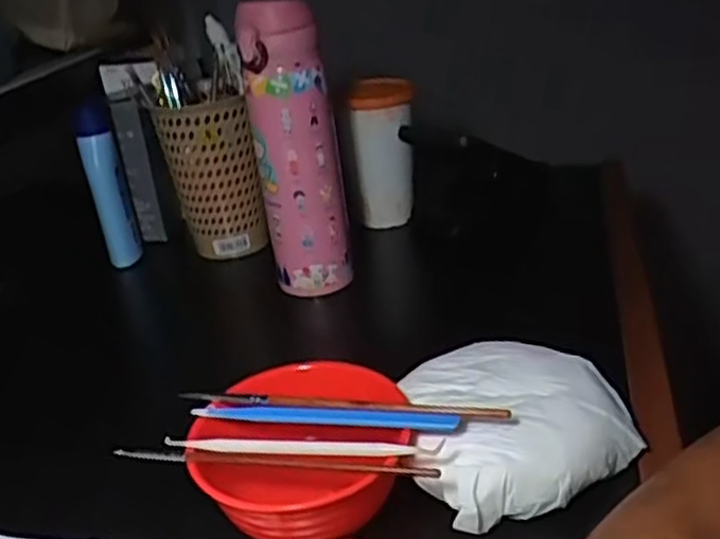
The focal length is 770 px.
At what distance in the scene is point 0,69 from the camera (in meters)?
0.656

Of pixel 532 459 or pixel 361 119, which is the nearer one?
pixel 532 459

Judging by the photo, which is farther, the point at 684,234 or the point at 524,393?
the point at 684,234

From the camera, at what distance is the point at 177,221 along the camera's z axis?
742 millimetres

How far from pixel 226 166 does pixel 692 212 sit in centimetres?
59.6

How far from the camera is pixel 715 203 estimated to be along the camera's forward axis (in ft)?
3.063

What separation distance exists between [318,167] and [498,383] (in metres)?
0.233

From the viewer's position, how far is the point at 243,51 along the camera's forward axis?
534mm

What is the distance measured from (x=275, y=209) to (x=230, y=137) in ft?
0.323

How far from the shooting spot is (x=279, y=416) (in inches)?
15.49

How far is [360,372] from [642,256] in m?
0.660

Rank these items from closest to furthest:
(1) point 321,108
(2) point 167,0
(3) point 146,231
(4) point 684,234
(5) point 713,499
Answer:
(5) point 713,499, (1) point 321,108, (3) point 146,231, (4) point 684,234, (2) point 167,0

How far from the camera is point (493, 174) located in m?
0.703

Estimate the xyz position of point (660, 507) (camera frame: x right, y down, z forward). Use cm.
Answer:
(10.9, 8.7, 28.0)

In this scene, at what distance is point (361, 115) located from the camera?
2.155 ft

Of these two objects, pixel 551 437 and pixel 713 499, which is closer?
pixel 713 499

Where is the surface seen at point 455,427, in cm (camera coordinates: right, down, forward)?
(4.6, 7.7, 37.5)

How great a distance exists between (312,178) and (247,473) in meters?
0.260

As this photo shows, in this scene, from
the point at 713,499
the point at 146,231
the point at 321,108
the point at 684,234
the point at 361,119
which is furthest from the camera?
the point at 684,234

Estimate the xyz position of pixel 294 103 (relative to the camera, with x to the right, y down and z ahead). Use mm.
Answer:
(-46, -118, 544)

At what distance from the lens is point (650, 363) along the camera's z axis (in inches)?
43.71

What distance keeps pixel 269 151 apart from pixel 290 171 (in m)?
0.020

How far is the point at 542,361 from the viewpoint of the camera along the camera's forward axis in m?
0.425
